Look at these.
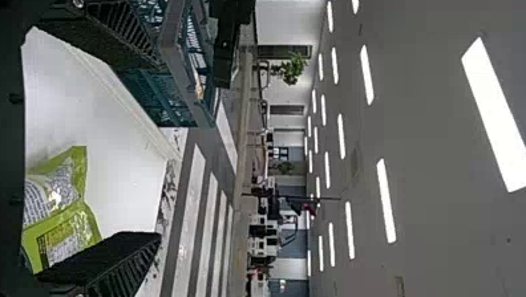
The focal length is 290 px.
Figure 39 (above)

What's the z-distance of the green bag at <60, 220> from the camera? About 1.2 ft
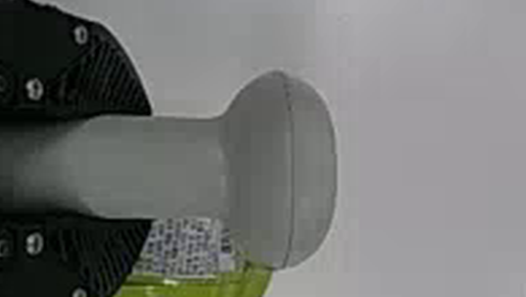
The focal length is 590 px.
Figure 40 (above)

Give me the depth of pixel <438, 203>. About 1.4 ft
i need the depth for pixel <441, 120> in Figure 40 About 1.4 ft
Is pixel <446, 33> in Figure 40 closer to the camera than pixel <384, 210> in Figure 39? Yep
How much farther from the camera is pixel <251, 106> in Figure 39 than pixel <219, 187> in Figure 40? 28.9 ft
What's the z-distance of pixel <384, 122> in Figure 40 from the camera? About 1.3 ft
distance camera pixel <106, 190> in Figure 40 About 0.6 ft
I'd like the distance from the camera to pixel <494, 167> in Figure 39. About 7.1 ft
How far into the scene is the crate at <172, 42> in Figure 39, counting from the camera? About 1.6 ft
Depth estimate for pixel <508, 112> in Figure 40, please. About 1.5 ft
